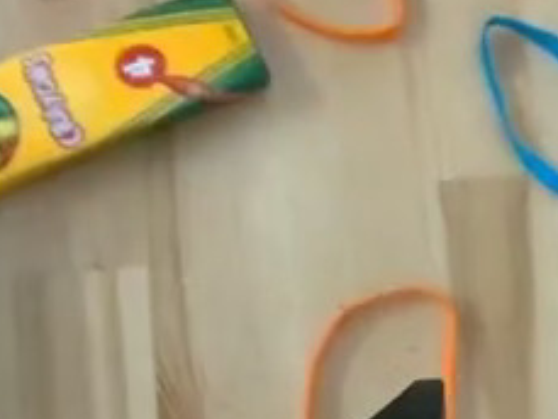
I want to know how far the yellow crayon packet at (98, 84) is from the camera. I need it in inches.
10.5 inches.
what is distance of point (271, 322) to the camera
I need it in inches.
10.0 inches.
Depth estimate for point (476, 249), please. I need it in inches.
10.0 inches.
